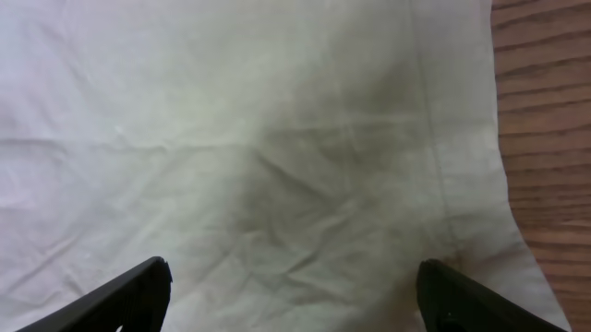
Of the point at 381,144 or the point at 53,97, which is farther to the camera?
the point at 53,97

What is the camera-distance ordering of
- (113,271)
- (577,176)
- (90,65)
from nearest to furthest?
(577,176), (90,65), (113,271)

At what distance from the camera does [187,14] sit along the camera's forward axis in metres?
0.15

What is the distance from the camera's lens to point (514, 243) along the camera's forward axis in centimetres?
15.4

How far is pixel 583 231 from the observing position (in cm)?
14.7

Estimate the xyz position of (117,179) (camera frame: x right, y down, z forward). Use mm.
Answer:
(-111, 9, 189)

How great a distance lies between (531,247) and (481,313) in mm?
122

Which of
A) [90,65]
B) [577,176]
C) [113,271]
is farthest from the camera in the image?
[113,271]

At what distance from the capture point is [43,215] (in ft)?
0.68

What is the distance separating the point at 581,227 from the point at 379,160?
103mm

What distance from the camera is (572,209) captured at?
0.475 ft

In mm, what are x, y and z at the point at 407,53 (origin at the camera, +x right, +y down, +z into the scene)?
(54, -52, 140)

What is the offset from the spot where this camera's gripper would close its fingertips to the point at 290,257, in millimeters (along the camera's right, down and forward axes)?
(-1, 22, 86)

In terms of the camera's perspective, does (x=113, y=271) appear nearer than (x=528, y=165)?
No

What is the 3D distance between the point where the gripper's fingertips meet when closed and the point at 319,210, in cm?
7.7

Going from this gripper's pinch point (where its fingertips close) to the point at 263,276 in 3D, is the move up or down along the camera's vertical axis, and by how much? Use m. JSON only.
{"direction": "down", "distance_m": 0.035}

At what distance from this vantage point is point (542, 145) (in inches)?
5.51

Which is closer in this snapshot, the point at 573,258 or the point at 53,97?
the point at 573,258

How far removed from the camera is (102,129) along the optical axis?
7.14 inches

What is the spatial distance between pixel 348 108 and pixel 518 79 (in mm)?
77

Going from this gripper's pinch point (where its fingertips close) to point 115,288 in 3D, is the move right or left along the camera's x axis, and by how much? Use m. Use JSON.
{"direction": "left", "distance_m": 0.042}

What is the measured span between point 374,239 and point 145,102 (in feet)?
0.50

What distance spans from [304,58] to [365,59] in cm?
3.0

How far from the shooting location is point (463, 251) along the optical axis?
0.16 m

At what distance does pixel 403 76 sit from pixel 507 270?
0.388 feet

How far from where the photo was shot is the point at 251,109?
0.528 ft

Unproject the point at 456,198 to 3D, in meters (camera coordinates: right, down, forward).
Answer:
(0.085, 0.018, 0.154)
